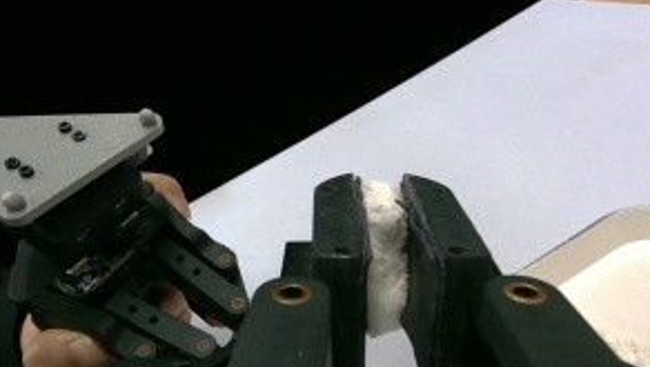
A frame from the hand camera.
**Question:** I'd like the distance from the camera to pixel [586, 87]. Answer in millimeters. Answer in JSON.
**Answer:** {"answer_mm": 387}

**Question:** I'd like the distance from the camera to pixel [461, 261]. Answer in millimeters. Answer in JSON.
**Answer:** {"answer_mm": 74}

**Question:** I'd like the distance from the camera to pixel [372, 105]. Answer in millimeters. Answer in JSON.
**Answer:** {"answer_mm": 541}

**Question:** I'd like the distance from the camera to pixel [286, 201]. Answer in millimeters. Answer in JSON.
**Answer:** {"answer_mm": 455}

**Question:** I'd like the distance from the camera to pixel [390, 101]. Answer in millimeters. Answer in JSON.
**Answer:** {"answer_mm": 532}

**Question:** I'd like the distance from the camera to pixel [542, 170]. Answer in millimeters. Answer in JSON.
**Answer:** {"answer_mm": 331}

